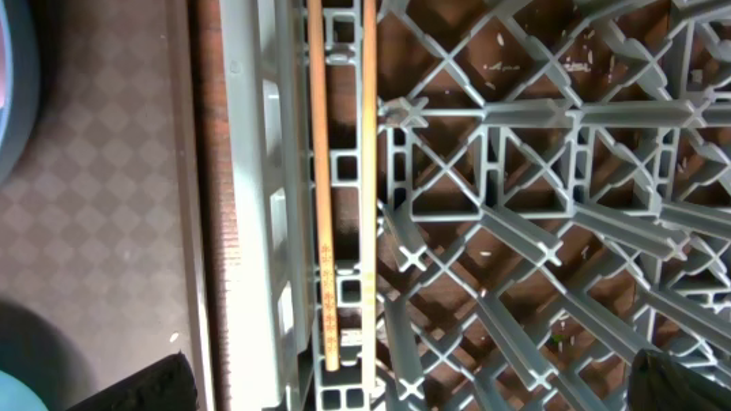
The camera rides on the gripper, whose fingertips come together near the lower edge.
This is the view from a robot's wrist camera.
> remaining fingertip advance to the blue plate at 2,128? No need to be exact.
10 centimetres
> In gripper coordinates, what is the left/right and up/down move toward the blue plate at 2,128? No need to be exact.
left 16 centimetres / up 4 centimetres
